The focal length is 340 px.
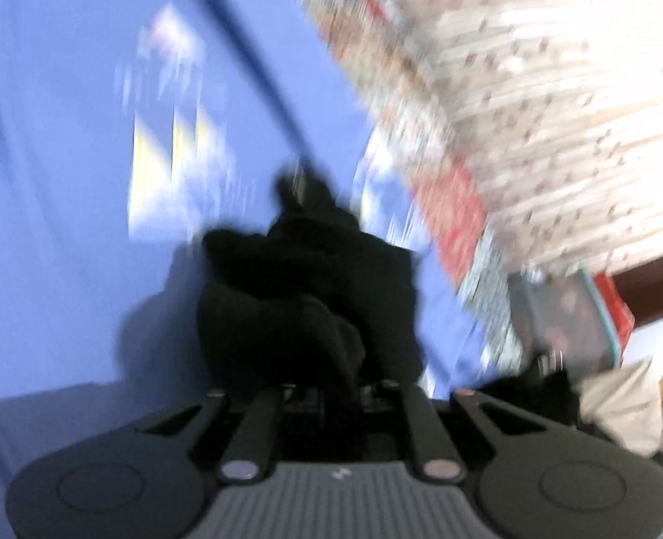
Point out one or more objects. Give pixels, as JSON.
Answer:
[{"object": "black pants", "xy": [305, 266]}, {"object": "blue sheet", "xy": [48, 202]}]

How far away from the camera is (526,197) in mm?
1236

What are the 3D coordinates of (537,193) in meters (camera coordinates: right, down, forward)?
(0.857, -0.329, 1.209)

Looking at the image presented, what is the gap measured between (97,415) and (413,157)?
1.879 ft

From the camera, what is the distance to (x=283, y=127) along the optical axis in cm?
40.8

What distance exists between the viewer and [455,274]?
0.639 m

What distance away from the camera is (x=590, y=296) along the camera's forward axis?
1.109 m

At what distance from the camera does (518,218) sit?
4.304 feet

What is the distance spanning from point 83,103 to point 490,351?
0.871 meters

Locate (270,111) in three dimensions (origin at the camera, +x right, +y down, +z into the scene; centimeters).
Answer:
(-7.8, -20.2, 39.6)

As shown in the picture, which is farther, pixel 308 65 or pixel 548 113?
pixel 548 113

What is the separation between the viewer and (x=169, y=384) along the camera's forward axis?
7.12 inches

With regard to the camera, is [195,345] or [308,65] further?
[308,65]

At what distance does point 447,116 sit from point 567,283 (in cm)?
88.3

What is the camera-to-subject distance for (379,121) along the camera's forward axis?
517mm

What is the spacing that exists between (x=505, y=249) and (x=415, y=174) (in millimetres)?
1080

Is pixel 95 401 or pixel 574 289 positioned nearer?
pixel 95 401

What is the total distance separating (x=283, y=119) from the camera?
408 millimetres
